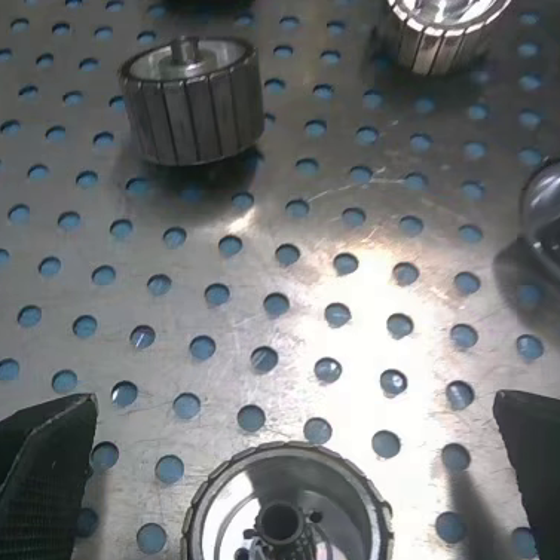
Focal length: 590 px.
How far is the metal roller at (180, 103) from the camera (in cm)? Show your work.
True span ≈ 3.4 cm
Edges: (130, 116), (260, 83)
Apparent span = √((260 - 130)² + (116 - 83)²) = 134 px
Distance = focal length × true span / apparent span = 590 × 3.4 / 134 = 15.0 cm
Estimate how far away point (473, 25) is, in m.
0.159
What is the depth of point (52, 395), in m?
0.133
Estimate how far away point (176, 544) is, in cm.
11.7
